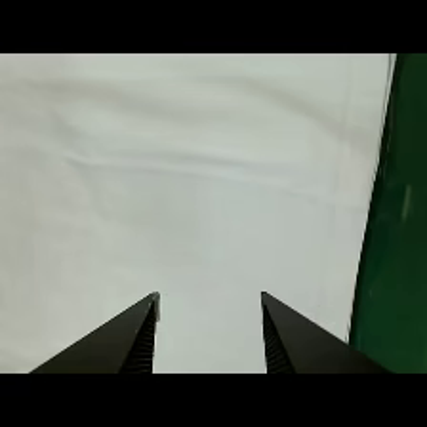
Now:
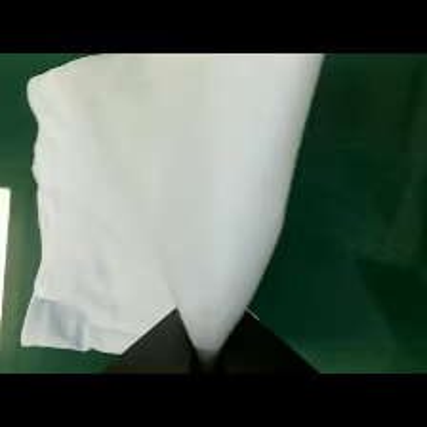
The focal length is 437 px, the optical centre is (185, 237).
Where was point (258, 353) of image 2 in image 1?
on the gripper
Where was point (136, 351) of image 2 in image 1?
on the gripper
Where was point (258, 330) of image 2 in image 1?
on the gripper
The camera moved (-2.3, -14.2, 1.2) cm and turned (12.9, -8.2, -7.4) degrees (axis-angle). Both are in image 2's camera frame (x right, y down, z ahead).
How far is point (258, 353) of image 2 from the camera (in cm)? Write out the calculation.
Same point in image 1: it moves with the camera, so can't triangulate
Depth ≈ 11.4 cm
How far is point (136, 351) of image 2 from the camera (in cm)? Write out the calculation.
Same point in image 1: it moves with the camera, so can't triangulate
Depth ≈ 11.8 cm
